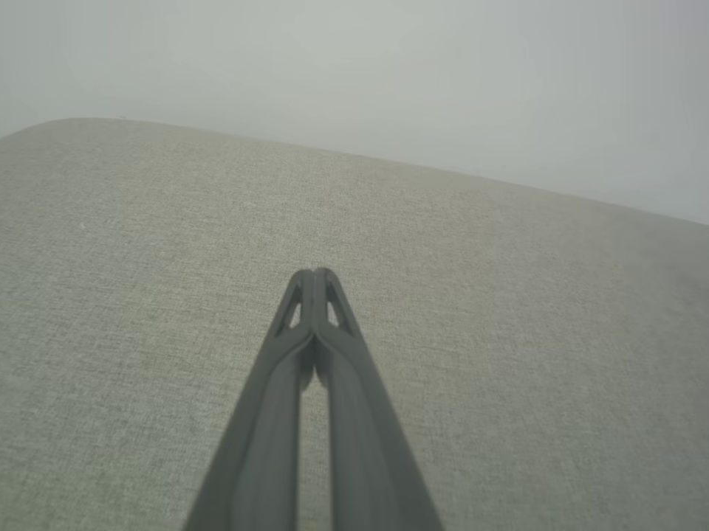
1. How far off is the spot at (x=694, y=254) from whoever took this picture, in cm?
41.1cm.
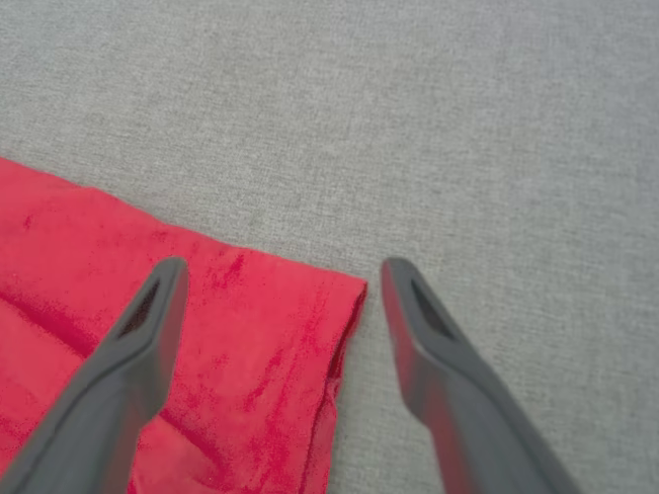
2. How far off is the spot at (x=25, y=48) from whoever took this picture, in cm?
28.2cm.
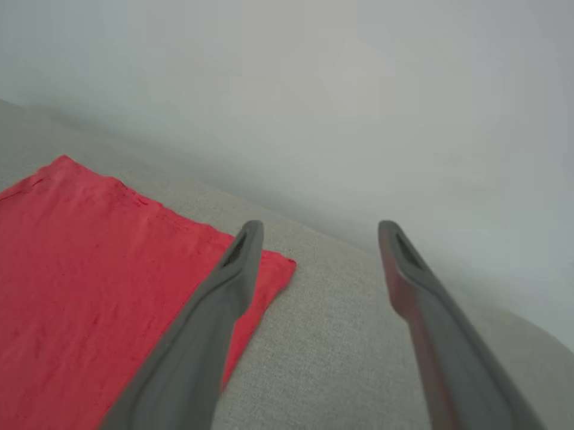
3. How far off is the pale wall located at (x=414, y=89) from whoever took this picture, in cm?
33.6cm.
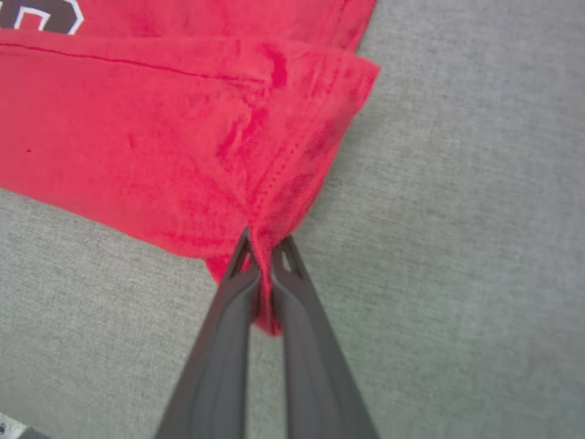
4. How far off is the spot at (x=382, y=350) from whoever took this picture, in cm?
12.5cm.
